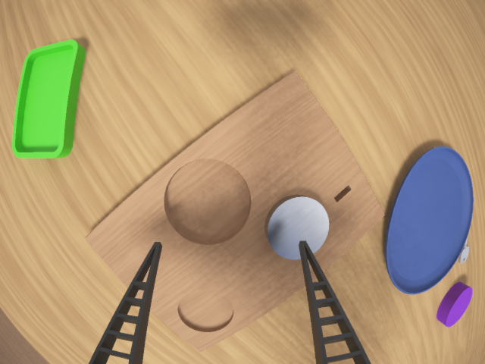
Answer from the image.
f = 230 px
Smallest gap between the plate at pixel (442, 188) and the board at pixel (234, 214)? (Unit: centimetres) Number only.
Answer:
0.6
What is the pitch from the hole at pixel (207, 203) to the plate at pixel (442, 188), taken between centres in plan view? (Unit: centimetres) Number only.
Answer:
20.7
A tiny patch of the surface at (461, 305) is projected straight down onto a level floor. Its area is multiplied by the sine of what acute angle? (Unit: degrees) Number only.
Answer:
90
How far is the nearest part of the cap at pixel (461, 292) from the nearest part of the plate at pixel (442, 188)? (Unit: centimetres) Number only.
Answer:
5.3
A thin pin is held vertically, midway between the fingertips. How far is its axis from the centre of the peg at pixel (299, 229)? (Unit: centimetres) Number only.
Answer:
4.3
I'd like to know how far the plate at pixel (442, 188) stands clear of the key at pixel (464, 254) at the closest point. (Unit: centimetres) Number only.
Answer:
1.3
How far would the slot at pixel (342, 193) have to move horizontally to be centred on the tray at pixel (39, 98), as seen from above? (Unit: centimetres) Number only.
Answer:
22.4
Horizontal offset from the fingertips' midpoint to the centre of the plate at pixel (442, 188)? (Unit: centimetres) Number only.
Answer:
19.4
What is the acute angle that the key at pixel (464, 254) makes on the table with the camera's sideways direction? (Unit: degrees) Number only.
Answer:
79
